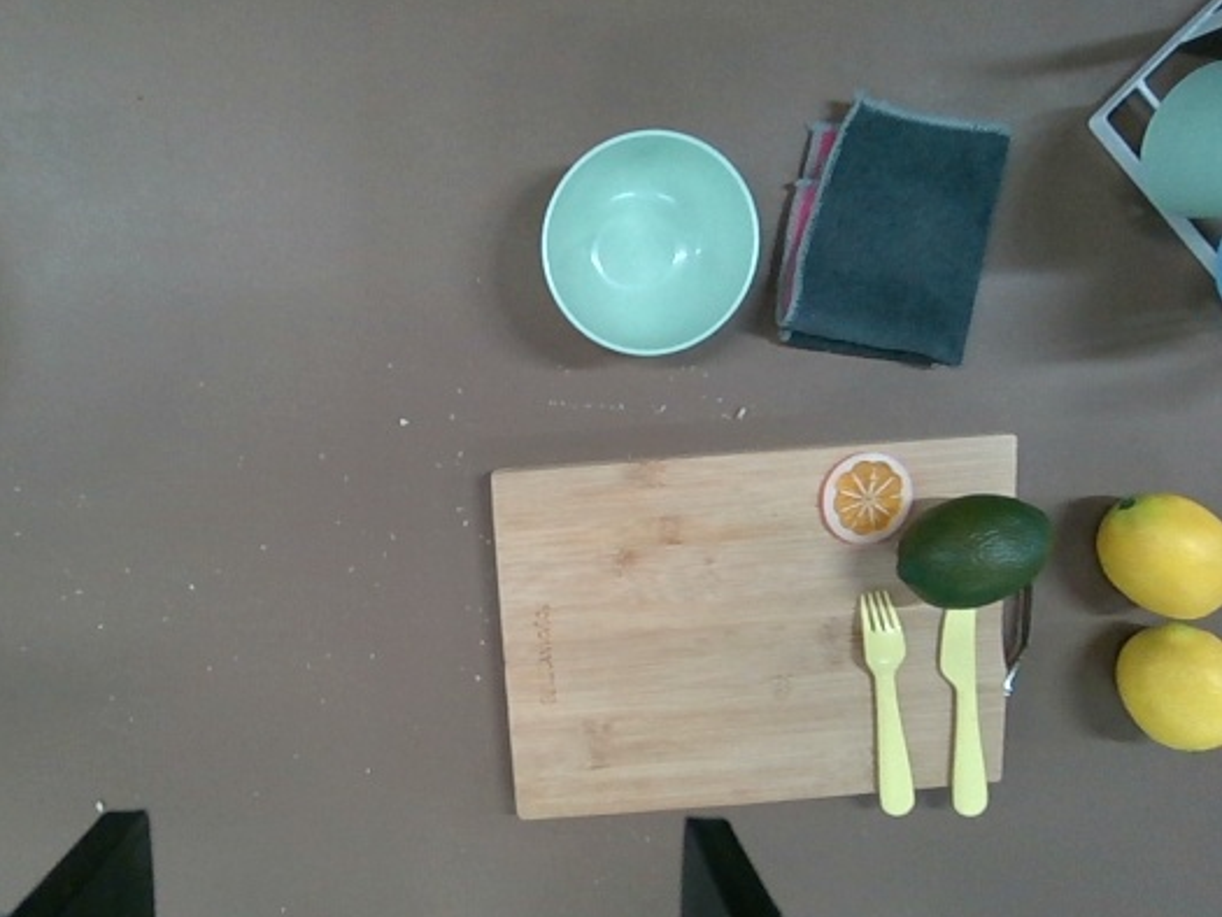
width of the green bowl (inches): 4.8
the board depth from viewpoint (inches): 22.7
depth at the green bowl (inches): 21.0
